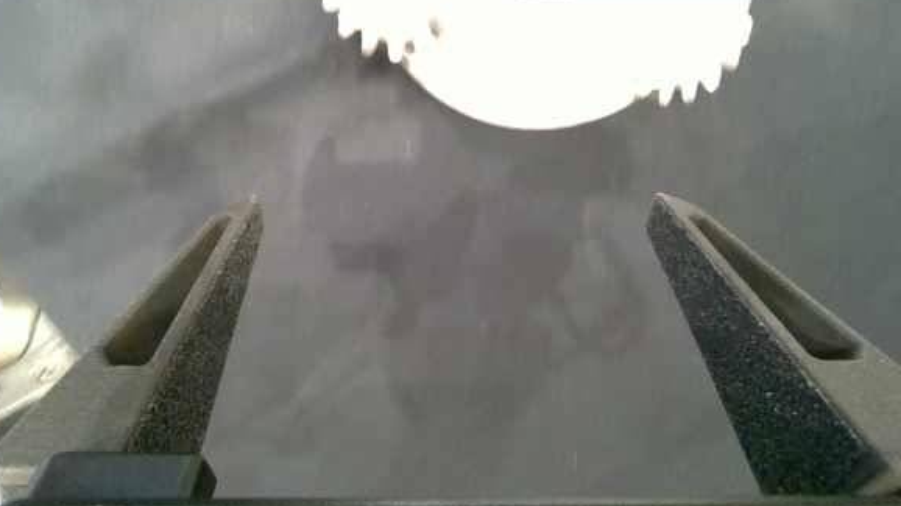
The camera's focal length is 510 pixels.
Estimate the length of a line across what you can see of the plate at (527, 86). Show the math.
Physical span ≈ 12.4 cm
Edge pixels: (362, 42), (747, 42)
Span in pixels = 747 − 362 = 385 px
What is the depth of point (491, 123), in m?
0.211
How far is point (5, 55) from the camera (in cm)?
22.4
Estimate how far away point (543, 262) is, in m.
0.231
